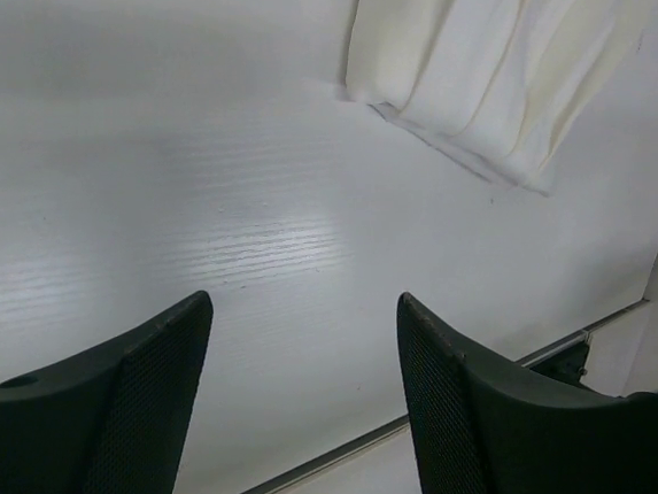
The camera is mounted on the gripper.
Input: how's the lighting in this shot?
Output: it's fairly dim and greyish, with soft shadows on the surface.
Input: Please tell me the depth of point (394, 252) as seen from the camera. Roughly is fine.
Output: 331 mm
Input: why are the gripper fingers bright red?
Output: they aren't red, they're black
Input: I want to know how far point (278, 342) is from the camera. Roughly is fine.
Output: 294 mm
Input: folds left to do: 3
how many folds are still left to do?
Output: 3 folds
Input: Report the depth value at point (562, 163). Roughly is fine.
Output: 426 mm
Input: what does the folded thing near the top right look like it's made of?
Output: soft fabric
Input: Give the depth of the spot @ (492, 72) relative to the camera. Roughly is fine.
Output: 282 mm
